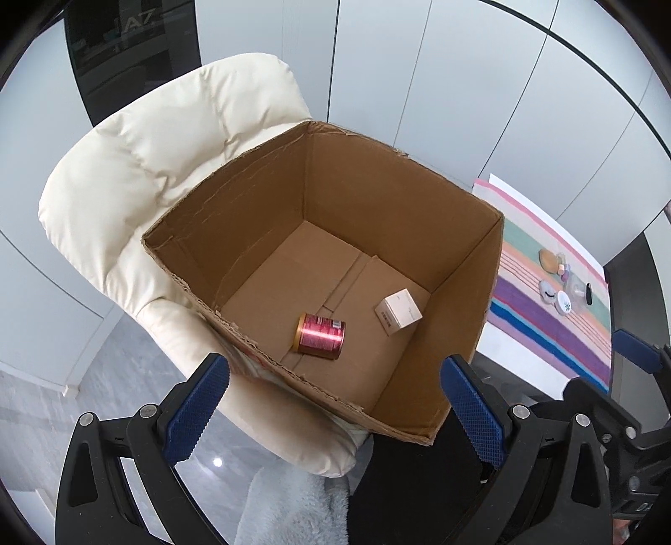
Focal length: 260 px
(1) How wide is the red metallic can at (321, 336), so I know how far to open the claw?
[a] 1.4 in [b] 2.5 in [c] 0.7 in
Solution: b
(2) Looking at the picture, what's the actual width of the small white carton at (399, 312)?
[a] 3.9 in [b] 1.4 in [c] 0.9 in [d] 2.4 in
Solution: d
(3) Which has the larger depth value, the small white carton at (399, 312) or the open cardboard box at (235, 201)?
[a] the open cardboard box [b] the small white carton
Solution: b
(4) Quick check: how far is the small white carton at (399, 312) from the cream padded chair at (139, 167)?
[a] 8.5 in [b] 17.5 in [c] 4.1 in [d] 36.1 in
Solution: b
